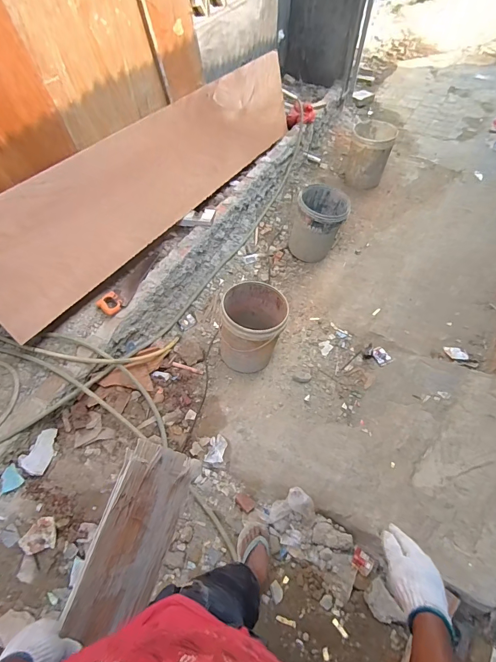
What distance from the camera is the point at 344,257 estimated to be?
2.559 m

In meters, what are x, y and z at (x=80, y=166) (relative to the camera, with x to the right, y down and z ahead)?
(-0.776, -0.758, 1.682)

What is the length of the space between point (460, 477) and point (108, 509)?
140.9 cm

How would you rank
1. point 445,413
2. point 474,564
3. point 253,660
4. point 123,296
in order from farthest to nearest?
point 123,296 > point 445,413 > point 474,564 > point 253,660

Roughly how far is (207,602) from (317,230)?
81.24 inches

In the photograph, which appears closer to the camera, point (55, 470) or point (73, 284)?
point (55, 470)

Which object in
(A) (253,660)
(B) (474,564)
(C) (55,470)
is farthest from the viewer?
(C) (55,470)

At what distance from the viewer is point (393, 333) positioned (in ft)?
6.933

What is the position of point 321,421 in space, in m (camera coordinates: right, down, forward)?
(0.363, 0.447, 1.755)

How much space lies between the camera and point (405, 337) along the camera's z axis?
2.090 metres

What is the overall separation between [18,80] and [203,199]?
1208 millimetres

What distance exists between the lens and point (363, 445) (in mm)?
1647

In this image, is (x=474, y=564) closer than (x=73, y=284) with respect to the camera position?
Yes

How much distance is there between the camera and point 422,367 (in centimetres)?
192.9

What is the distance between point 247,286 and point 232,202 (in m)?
0.899

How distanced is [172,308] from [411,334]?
4.676ft

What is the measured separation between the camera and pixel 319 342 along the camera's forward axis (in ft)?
6.857

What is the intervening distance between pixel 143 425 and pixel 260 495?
2.058 ft

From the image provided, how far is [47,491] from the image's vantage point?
4.868 feet

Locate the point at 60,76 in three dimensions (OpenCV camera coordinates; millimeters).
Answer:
(-759, -1024, 1480)

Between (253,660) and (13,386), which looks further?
(13,386)

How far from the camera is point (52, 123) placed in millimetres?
1520

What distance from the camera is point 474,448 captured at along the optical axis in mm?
1546
